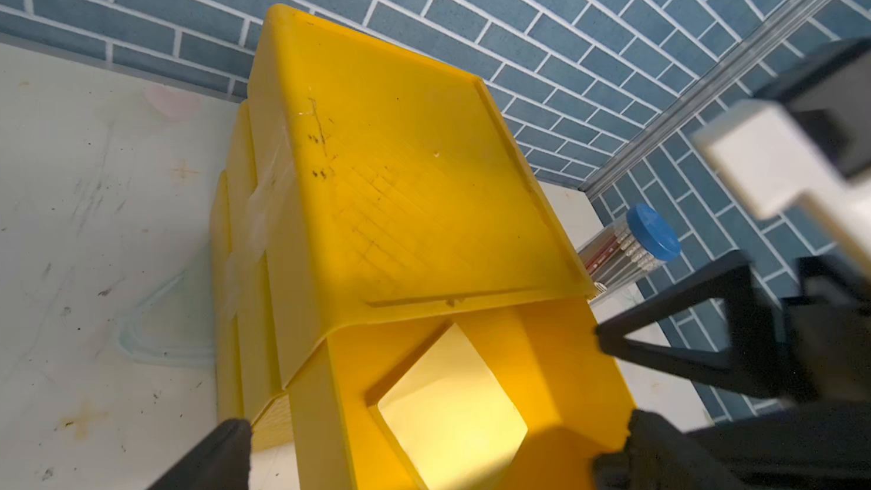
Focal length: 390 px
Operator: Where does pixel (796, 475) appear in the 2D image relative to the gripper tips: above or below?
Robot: below
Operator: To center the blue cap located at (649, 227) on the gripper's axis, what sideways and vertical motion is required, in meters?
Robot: 0.230 meters to the right / 0.134 meters down
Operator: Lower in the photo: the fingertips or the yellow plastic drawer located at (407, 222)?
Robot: the fingertips
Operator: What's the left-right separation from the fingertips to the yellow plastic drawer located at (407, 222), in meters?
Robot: 0.017 meters to the left
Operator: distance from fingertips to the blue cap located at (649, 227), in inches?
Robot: 16.0 inches
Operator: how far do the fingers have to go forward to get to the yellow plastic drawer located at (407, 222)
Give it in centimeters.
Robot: 11.4 centimeters
